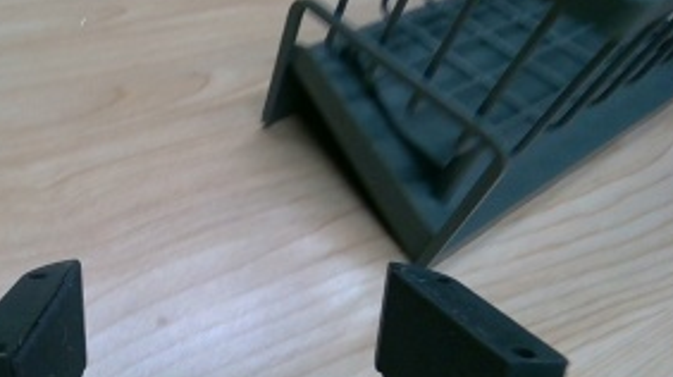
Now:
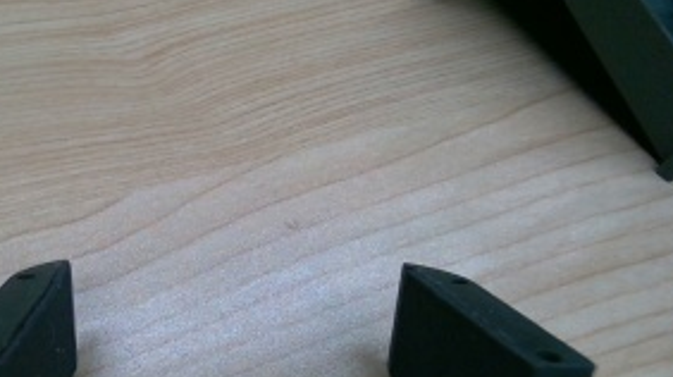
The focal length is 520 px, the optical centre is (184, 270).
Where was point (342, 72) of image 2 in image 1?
[202, 196]
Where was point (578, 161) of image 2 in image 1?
[362, 263]
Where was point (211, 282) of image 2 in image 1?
[102, 368]
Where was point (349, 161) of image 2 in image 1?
[204, 268]
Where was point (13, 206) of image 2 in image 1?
out of view
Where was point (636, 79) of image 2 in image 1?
[391, 210]
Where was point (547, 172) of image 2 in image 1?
[341, 273]
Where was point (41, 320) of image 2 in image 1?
on the gripper
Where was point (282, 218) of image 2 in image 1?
[155, 316]
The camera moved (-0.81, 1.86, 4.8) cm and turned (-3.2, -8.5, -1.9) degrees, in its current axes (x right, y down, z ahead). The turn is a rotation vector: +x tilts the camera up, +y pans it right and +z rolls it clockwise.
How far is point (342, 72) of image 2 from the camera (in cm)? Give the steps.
Match in image 1: (202, 196)
Lens distortion: small
With the camera's turn undone = (202, 196) rotated by (3.2, 8.5, 1.9) degrees = (284, 167)
Shift in y = 167 - 72 = 95 px
Pixels from centre = 167 - 270 = -103 px
Depth = (focal length × move down - pixels from centre × move ahead) / shift = (520 × 1.86 - (-103) × 4.8) / 95 = (967.2 - (-494.4)) / 95 = 1461.6 / 95 = 15.4 cm
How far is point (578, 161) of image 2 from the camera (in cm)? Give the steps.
Match in image 1: (362, 263)
Lens distortion: small
With the camera's turn undone = (362, 263) rotated by (3.2, 8.5, 1.9) degrees = (455, 240)
Shift in x = 455 - 578 = -123 px
Pixels from centre = 455 - 184 = 271 px
Depth = (focal length × move right - pixels from centre × move ahead) / shift = (520 × (-0.81) - 271 × 4.8) / (-123) = (-421.2 - 1300.8) / (-123) = -1722 / (-123) = 14.0 cm
